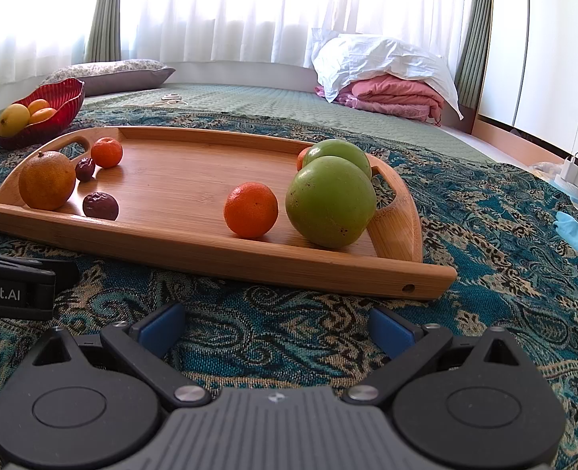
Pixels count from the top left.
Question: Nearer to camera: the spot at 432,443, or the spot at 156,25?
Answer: spot at 432,443

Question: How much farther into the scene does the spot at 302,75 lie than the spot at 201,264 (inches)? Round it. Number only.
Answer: 54

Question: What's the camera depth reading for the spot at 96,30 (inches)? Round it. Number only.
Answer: 44

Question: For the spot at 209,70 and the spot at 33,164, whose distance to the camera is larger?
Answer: spot at 209,70

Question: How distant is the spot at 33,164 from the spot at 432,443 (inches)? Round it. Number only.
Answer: 11

